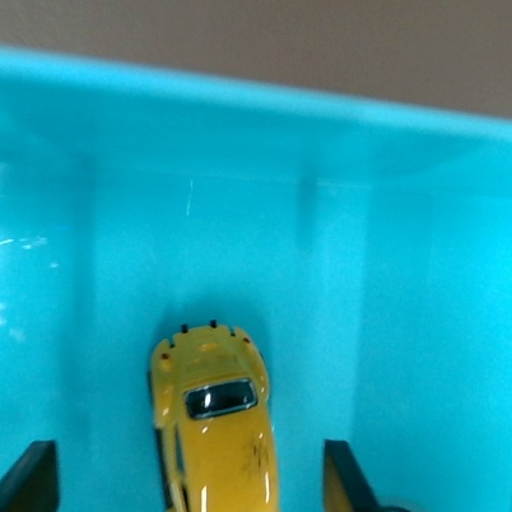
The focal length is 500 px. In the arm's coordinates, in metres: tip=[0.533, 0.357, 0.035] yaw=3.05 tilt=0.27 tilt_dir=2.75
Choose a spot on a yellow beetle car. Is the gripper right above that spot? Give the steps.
Yellow beetle car: at (214, 457)
Where the gripper would land: (190, 454)
Gap right in the image ≈ 0.007 m
Gap up in the image ≈ 0.003 m
Image right, in the arm's axes = (cos(yaw), sin(yaw)) = (cos(3.05), sin(3.05)) = (-0.996, 0.091)
Image up, in the arm's axes = (-sin(yaw), cos(yaw)) = (-0.091, -0.996)
Move = gap right · image right + gap up · image up = 0.007 · (-0.996, 0.091) + 0.003 · (-0.091, -0.996) = (-0.007, -0.002) m
Target = tip + move = (0.533, 0.357) + (-0.007, -0.002) = (0.526, 0.355) m
Length of the move = √((-0.007)² + (-0.002)²) = 0.007 m
Lined up (within 0.02 m)? 0.007 < 0.02, so yes
